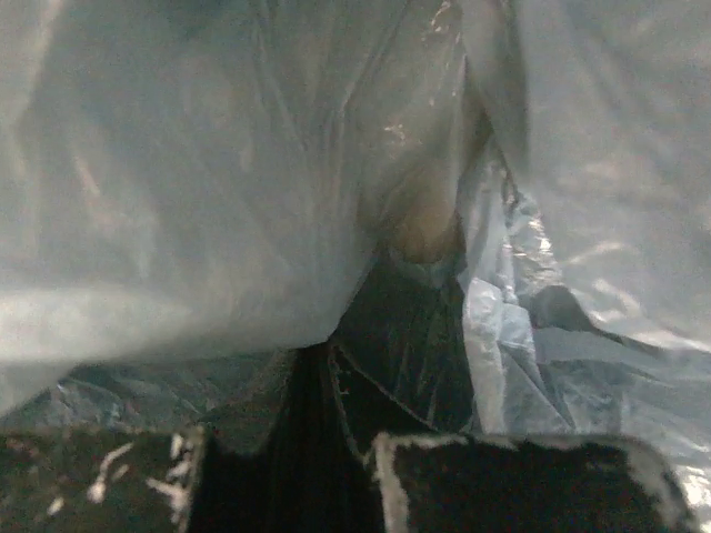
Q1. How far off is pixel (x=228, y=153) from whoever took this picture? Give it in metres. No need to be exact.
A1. It's about 0.14 m away.

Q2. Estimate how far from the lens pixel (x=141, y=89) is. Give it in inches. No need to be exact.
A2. The camera is 6 in from pixel (x=141, y=89).

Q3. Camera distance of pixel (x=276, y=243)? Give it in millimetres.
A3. Somewhere near 143 mm.

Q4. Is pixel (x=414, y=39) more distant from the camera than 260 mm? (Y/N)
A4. N

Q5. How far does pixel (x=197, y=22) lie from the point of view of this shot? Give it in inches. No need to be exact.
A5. Somewhere near 5 in.

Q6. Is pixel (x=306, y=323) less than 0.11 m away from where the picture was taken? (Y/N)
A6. N

